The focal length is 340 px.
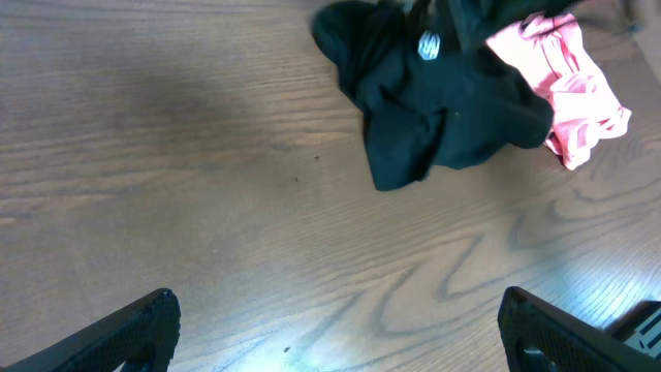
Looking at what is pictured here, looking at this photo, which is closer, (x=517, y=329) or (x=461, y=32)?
(x=517, y=329)

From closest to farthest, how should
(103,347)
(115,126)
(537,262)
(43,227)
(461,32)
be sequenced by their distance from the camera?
(103,347), (461,32), (43,227), (115,126), (537,262)

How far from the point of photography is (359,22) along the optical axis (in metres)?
0.44

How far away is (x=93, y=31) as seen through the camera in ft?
1.17

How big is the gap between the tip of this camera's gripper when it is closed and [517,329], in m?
0.05

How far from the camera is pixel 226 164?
36.7cm

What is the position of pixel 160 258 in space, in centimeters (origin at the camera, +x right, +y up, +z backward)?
(-16.7, -7.0, -32.3)

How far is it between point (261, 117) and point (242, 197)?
10.0 cm

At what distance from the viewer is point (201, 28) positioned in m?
0.40

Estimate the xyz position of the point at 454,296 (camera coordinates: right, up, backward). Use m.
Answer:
(0.152, -0.137, -0.417)

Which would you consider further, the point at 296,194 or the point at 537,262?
the point at 537,262

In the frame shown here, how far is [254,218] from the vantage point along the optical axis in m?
0.36

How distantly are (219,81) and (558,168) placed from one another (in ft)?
1.73

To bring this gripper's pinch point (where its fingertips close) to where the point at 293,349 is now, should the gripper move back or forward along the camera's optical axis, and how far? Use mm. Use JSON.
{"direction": "forward", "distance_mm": 245}

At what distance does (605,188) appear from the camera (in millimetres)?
567

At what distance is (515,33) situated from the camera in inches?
22.65

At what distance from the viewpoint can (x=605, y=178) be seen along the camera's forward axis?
22.62 inches

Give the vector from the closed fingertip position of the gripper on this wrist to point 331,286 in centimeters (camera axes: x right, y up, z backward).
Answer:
(-0.1, -7.7, -27.4)

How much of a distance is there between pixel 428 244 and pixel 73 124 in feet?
1.35

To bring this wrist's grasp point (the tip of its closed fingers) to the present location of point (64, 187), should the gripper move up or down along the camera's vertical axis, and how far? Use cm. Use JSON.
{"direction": "up", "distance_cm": 3.3}

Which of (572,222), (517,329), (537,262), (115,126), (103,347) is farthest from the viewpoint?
(572,222)

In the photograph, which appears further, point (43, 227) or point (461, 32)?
point (43, 227)

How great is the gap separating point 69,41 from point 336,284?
0.38 metres

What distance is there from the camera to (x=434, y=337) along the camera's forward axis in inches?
15.51

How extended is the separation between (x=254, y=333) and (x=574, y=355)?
31.5 cm

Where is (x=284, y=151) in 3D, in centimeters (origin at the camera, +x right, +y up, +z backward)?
(-5.7, 4.1, -39.3)

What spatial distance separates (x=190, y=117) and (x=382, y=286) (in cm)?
28.9
